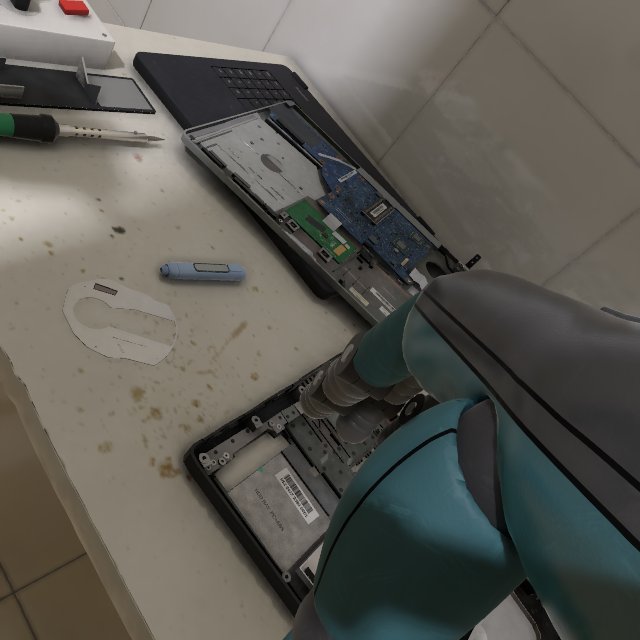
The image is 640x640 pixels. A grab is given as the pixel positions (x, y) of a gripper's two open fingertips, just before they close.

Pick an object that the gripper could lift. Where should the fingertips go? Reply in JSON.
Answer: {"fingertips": [[197, 260], [208, 290]]}

